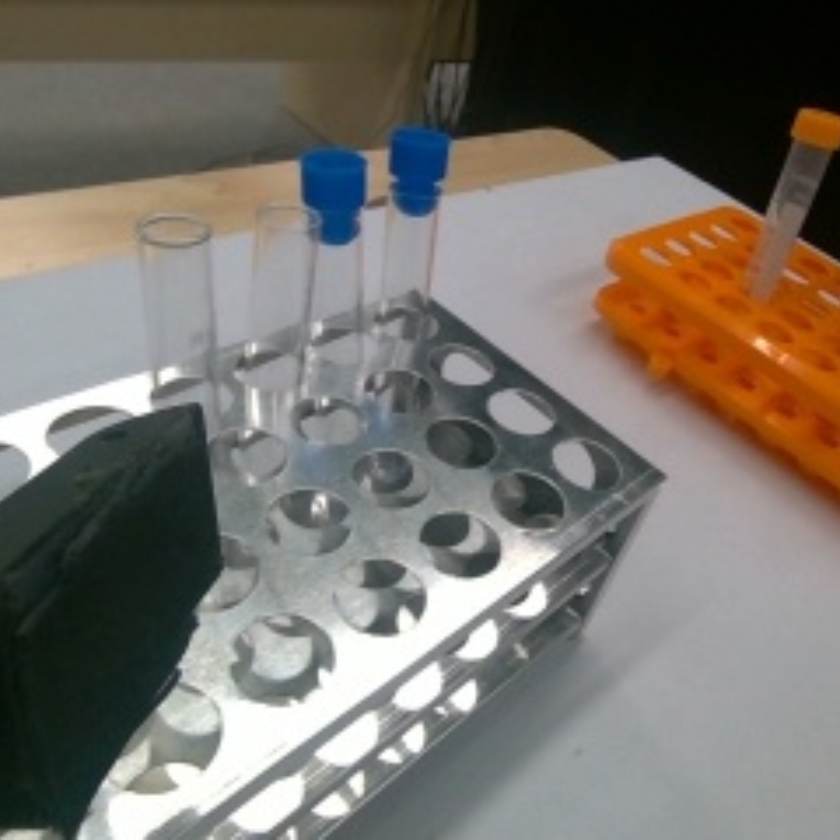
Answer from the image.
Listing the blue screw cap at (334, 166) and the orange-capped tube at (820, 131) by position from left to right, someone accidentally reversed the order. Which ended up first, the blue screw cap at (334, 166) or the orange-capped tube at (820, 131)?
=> the orange-capped tube
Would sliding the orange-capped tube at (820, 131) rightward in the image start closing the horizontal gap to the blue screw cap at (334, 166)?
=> no
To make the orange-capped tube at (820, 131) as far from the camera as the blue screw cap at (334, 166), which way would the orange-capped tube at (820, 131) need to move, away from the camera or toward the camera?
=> toward the camera
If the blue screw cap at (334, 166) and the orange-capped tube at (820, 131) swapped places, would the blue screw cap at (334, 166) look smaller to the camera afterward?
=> yes
